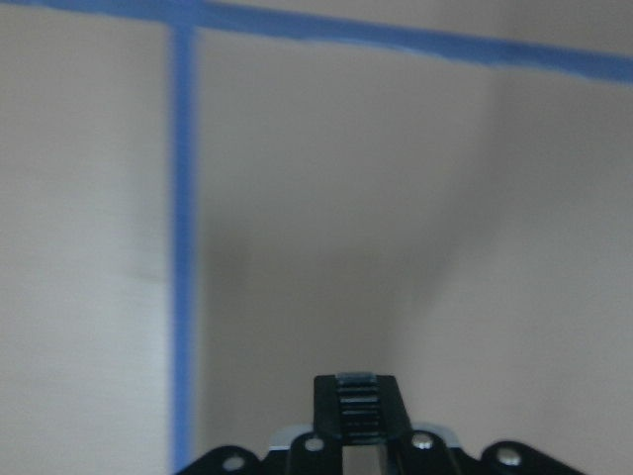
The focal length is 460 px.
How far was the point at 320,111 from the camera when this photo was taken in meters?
0.207

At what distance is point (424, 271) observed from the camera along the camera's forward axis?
0.732ft

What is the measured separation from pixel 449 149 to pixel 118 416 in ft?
0.714

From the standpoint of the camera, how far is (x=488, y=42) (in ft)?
0.648

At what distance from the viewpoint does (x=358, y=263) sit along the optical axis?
22.3 cm

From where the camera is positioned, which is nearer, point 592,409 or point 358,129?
point 358,129

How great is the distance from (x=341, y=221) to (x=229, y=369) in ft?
0.319

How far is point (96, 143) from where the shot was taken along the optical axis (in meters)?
0.213

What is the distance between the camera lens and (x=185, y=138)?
0.211 m

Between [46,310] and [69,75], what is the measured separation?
0.115 metres

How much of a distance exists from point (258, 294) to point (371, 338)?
0.199ft

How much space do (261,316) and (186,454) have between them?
0.094 meters

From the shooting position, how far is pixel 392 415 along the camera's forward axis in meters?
0.129

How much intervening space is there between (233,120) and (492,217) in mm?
127

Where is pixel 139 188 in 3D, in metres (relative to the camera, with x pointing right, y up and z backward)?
(-0.087, 0.023, -0.217)

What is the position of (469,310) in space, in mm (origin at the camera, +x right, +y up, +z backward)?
(71, -36, -227)

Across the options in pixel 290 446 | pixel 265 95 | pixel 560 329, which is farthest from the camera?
pixel 560 329

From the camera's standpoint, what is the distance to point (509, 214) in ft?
0.706

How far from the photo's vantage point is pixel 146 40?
201mm

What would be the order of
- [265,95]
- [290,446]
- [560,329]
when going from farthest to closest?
[560,329] → [265,95] → [290,446]

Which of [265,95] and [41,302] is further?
[41,302]

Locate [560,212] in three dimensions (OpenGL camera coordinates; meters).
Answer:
(0.109, 0.011, -0.214)

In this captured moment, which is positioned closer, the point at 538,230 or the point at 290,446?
the point at 290,446
